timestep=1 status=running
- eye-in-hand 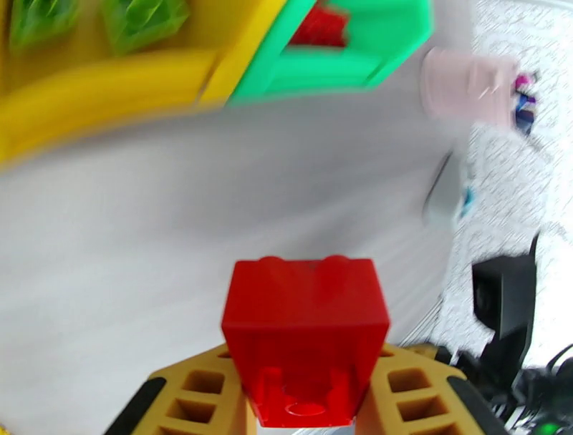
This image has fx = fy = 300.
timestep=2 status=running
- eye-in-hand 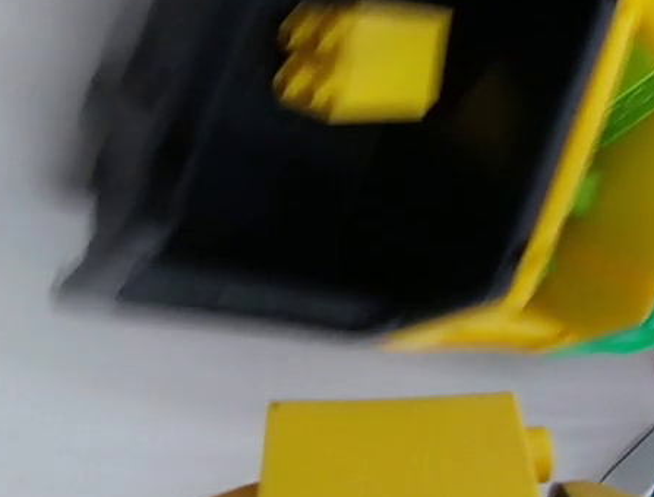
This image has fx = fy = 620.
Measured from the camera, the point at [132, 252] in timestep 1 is 145 mm away.
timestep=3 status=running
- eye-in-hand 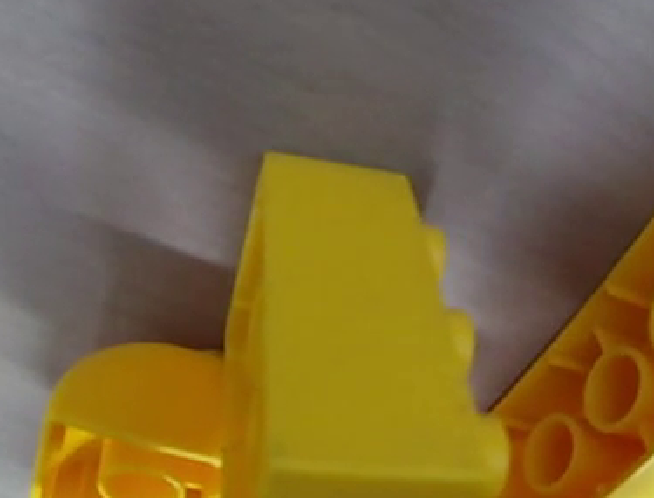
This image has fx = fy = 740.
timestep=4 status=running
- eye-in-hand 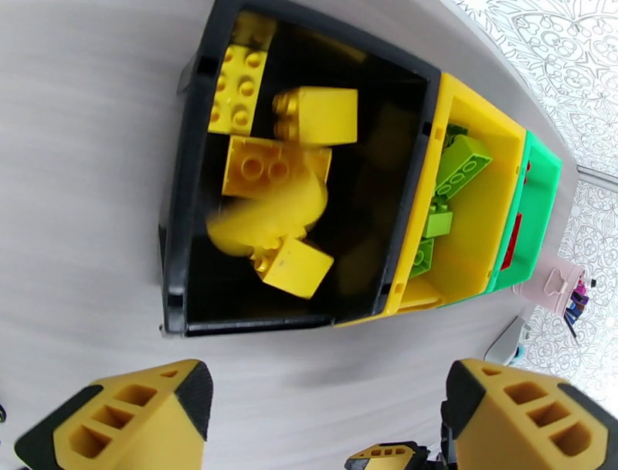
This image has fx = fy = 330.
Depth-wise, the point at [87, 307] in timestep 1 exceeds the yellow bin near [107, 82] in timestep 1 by 51 mm.
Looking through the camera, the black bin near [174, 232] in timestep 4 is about 110 mm away.
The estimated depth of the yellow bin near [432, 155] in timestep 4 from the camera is 160 mm.
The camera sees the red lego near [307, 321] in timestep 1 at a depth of 50 mm.
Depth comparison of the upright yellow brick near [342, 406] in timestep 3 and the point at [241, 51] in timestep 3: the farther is the point at [241, 51] in timestep 3.
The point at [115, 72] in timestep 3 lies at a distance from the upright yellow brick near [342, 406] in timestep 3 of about 49 mm.
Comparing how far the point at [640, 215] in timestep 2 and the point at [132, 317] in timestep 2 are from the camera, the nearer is the point at [132, 317] in timestep 2.
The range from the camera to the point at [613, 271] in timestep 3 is 109 mm.
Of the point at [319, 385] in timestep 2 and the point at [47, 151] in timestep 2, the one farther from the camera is the point at [319, 385] in timestep 2.
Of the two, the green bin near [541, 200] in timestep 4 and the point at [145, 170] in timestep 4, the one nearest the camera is the point at [145, 170] in timestep 4.
